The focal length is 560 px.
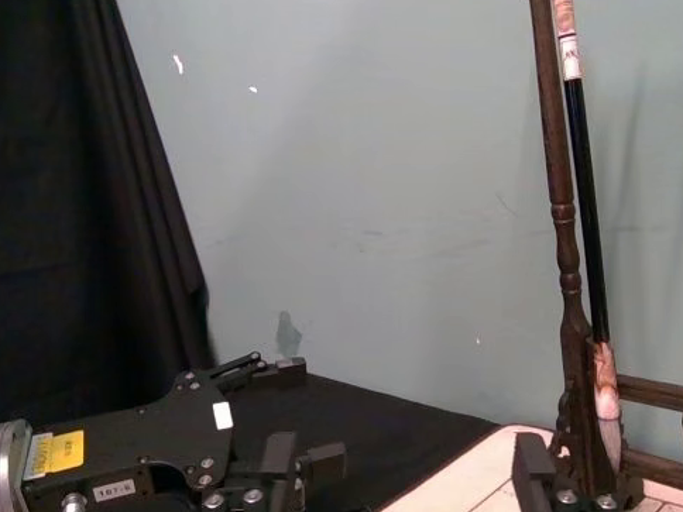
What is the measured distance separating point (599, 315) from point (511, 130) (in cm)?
20.0

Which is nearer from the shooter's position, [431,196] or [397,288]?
[431,196]

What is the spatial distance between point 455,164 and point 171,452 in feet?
1.07

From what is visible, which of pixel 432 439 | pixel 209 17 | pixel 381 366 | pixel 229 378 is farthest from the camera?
pixel 209 17

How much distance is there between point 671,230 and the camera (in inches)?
13.74

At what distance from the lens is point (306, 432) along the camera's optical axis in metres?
0.56

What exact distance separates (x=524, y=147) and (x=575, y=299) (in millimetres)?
164

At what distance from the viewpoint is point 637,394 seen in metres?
0.28

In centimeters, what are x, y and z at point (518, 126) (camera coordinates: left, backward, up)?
(-13.7, -42.3, 10.0)

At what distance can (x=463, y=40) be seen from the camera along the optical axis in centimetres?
44.6

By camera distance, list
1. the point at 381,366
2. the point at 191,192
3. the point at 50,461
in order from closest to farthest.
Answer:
the point at 50,461, the point at 381,366, the point at 191,192

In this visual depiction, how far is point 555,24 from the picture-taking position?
266mm

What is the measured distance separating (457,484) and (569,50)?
307 mm

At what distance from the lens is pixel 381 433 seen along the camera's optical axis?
515 mm

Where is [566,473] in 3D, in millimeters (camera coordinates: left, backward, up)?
(-130, -307, -126)

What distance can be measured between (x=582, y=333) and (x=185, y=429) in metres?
0.22

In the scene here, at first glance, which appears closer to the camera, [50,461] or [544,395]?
[50,461]

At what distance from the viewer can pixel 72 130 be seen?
2.784ft

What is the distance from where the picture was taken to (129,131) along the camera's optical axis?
85.7 centimetres

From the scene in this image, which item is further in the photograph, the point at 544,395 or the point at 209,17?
the point at 209,17

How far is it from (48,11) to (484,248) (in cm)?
74.1

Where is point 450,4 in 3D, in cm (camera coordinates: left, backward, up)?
(-8.8, -44.7, 20.2)

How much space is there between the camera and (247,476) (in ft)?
0.85
